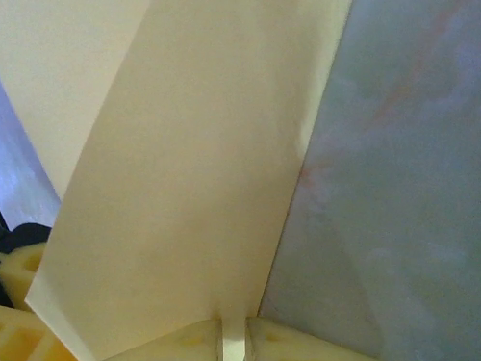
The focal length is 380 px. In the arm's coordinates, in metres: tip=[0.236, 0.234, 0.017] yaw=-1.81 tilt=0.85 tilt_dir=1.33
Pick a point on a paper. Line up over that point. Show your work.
Paper: pixel (164, 236)
Going straight down, the gripper lands at: (237, 333)
Gap right in the image ≈ -0.015 m
Gap up in the image ≈ 0.025 m
Image right, in the arm's axes = (cos(yaw), sin(yaw)) = (cos(-1.81), sin(-1.81)) = (-0.237, -0.972)
Image up, in the arm's axes = (-sin(yaw), cos(yaw)) = (0.972, -0.237)
Move = gap right × image right + gap up × image up = -0.015 × (-0.237, -0.972) + 0.025 × (0.972, -0.237) = (0.028, 0.009) m
Goal = tip + move = (0.236, 0.234) + (0.028, 0.009) = (0.264, 0.243) m
Distance to move = √(0.028² + 0.009²) = 0.029 m
Already lined up (within 0.02 m)? 0.029 ≥ 0.02, so no
